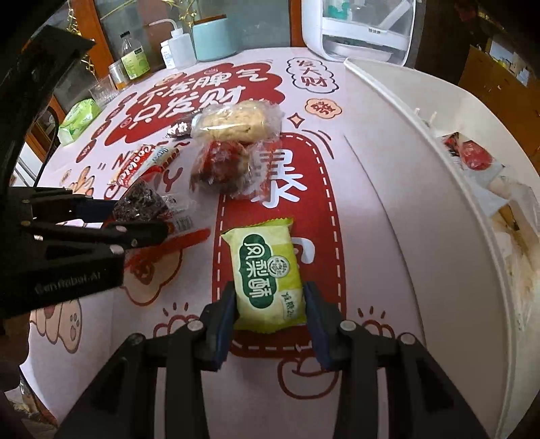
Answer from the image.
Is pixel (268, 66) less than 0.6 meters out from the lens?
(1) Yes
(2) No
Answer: 1
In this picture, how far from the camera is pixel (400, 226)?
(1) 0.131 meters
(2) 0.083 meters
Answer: 1
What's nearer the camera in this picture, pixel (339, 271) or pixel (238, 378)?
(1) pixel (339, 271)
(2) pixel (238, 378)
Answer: 2
